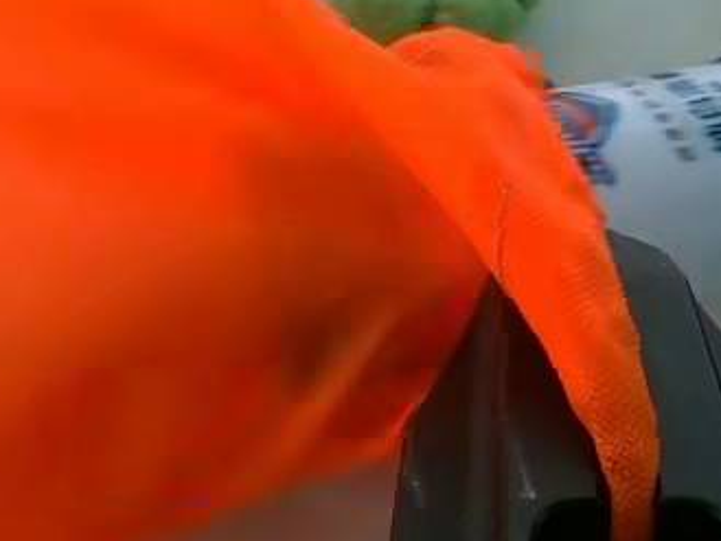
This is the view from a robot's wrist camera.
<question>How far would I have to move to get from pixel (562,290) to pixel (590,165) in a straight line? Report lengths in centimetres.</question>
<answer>About 5.5 centimetres</answer>
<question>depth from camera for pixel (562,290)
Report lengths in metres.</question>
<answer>About 0.068 metres</answer>
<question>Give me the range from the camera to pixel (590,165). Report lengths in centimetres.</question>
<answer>About 11.8 centimetres</answer>
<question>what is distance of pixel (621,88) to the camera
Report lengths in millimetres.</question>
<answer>About 136 millimetres</answer>
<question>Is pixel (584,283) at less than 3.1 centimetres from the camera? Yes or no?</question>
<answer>No</answer>
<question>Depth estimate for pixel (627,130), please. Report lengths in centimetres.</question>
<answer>About 12.4 centimetres</answer>
